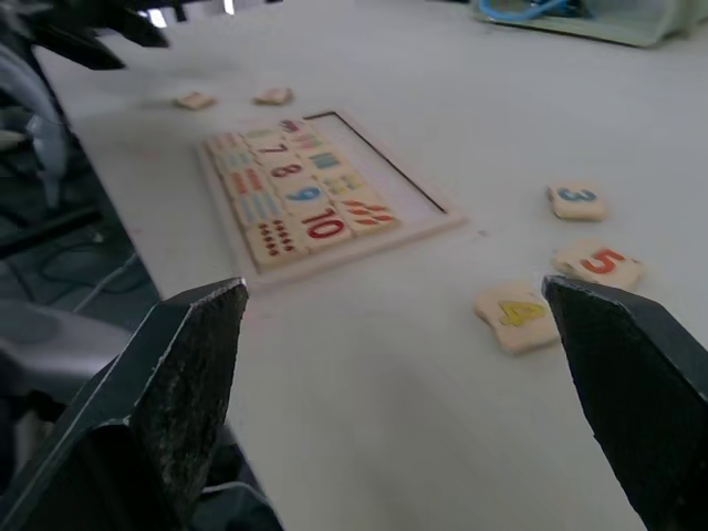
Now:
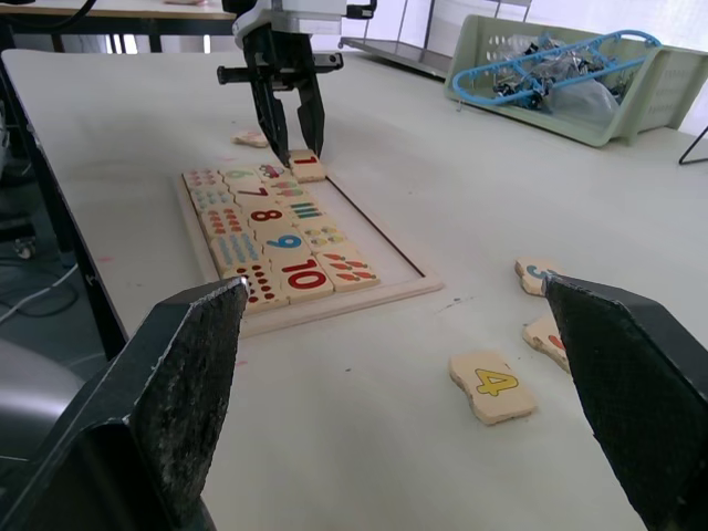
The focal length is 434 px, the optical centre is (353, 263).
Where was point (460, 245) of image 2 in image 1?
[487, 176]
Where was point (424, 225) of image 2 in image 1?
[448, 160]
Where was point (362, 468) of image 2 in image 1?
[383, 403]
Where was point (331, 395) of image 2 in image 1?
[352, 337]
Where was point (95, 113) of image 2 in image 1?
[122, 94]
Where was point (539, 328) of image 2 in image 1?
[570, 253]
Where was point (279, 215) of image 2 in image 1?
[298, 168]
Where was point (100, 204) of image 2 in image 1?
[132, 180]
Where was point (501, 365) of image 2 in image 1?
[527, 294]
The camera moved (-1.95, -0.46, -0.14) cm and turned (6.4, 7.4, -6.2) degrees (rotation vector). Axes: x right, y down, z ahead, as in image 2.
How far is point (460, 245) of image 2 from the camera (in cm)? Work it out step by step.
Same point in image 1: (487, 176)
Lens distortion: small
With the camera's turn undone = (487, 176) rotated by (-6.4, -7.4, 6.2) degrees = (432, 239)
Parallax in x = 432 - 460 = -28 px
Pixels from centre = 432 - 353 = 79 px
Depth = (focal length * move right - pixels from centre * move ahead) / parallax = (434 * (-1.95) - 79 * (-0.14)) / (-28) = (-846.3 - (-11.06)) / (-28) = -835.24 / (-28) = 29.8 cm
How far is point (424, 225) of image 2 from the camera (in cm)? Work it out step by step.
Same point in image 1: (448, 160)
Lens distortion: small
With the camera's turn undone = (448, 160) rotated by (-6.4, -7.4, 6.2) degrees = (397, 219)
Parallax in x = 397 - 424 = -27 px
Pixels from centre = 397 - 353 = 44 px
Depth = (focal length * move right - pixels from centre * move ahead) / parallax = (434 * (-1.95) - 44 * (-0.14)) / (-27) = (-846.3 - (-6.16)) / (-27) = -840.14 / (-27) = 31.1 cm
